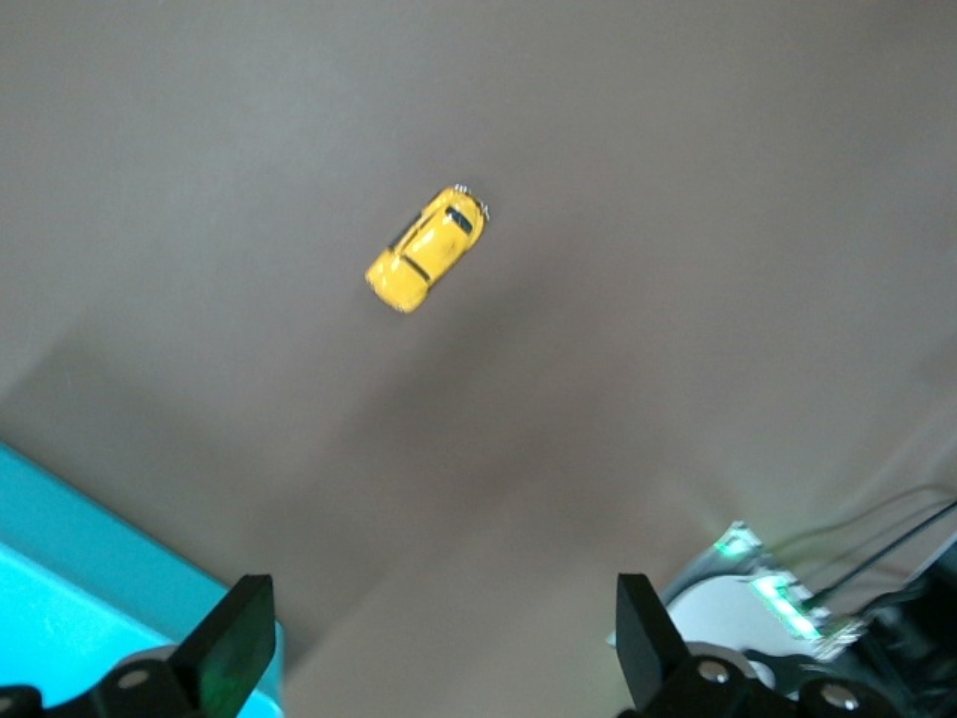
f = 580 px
Operator: Hey, is the car within 0.65 meters of your fingertips right now? True or false?
Robot: true
